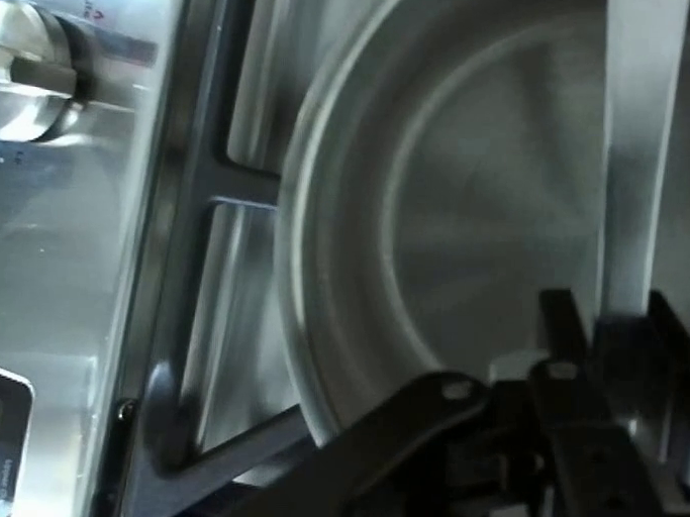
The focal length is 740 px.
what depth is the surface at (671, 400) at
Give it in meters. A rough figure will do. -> Approximately 0.13 m.
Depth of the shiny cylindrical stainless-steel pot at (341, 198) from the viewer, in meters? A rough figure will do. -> Approximately 0.20 m.
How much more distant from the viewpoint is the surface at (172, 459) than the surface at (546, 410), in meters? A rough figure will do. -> Approximately 0.18 m.
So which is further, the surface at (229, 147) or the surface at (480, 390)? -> The surface at (229, 147).
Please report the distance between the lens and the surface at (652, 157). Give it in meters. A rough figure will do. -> Approximately 0.13 m.
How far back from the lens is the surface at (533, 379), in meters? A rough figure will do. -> Approximately 0.12 m.
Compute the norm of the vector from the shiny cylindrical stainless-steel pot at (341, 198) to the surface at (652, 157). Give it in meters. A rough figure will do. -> Approximately 0.09 m.
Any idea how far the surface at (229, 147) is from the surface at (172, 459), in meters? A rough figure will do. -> Approximately 0.12 m.
